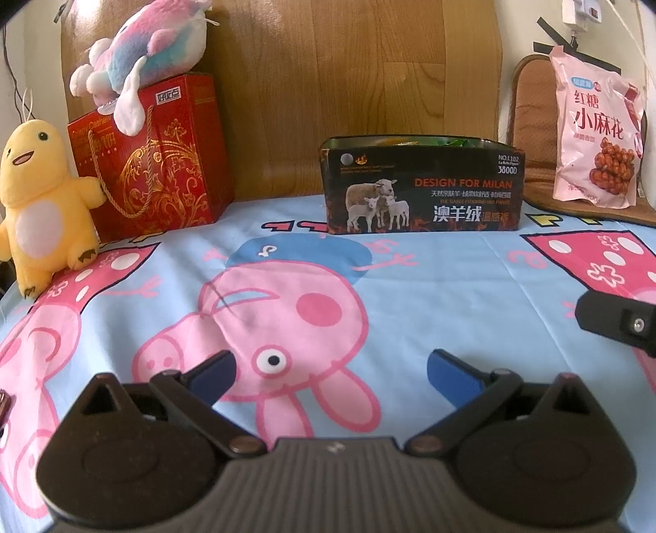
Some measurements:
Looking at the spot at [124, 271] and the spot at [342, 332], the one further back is the spot at [124, 271].
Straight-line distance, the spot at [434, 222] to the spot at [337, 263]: 4.1 in.
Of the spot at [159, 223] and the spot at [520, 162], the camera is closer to the spot at [520, 162].
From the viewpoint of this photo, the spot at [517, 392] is 3.0 in away.
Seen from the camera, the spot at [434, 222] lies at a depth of 10.6 in.
